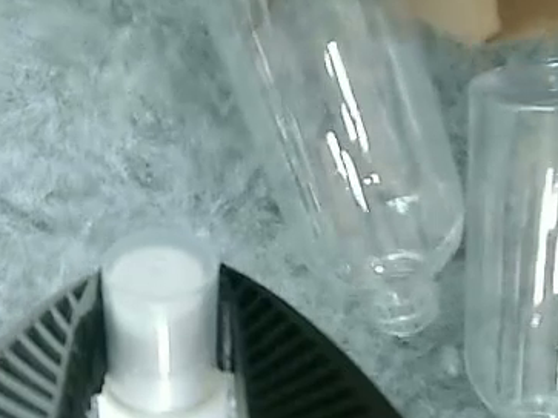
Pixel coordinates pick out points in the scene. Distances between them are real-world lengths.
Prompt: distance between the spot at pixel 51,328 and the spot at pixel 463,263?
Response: Around 0.133 m, point to point.

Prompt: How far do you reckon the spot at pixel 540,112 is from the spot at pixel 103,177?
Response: Roughly 0.119 m in a straight line.

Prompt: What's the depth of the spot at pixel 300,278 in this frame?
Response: It's 0.203 m away.

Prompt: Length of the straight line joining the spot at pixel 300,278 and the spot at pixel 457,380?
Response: Straight line: 0.062 m.

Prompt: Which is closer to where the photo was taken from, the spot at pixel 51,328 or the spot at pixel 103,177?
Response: The spot at pixel 51,328 sits closer.

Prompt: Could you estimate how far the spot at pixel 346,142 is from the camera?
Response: That's 0.190 m.

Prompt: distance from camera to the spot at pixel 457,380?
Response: It's about 0.223 m away.

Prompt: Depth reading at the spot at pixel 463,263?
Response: I'd say 0.209 m.

